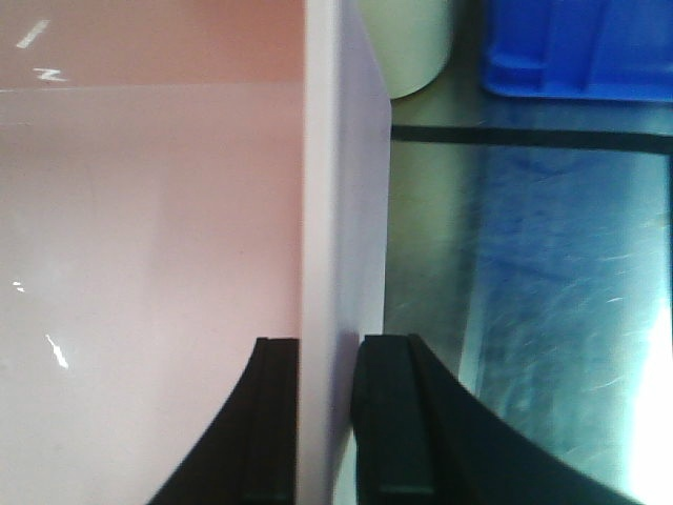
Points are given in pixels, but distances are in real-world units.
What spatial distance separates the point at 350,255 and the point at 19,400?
0.555ft

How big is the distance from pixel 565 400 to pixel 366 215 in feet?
0.65

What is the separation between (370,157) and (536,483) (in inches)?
4.45

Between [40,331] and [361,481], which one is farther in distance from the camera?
[40,331]

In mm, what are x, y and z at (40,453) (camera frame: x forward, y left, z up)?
(207, 117, -87)

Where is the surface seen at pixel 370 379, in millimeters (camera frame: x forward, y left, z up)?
(94, -6, -26)

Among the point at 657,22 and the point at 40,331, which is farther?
the point at 657,22

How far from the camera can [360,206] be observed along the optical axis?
5.37 inches

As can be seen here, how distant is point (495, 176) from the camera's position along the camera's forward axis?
36.3cm

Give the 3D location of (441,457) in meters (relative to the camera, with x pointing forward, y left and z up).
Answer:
(0.073, -0.014, -0.031)

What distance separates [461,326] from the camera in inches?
12.29

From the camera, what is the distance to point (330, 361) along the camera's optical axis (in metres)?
0.09

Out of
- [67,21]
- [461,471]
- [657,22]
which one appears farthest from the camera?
[657,22]

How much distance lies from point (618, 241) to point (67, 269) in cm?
30.2

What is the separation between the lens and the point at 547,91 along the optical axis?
0.38 m

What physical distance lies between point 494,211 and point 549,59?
0.11m

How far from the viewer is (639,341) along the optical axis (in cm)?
28.9

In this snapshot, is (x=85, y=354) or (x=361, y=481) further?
(x=85, y=354)

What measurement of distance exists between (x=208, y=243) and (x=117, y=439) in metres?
0.08

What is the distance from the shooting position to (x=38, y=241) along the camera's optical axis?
8.33 inches

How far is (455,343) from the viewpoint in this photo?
30.8 cm

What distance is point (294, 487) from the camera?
70mm

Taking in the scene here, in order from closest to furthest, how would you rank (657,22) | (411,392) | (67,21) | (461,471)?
(461,471) < (411,392) < (67,21) < (657,22)
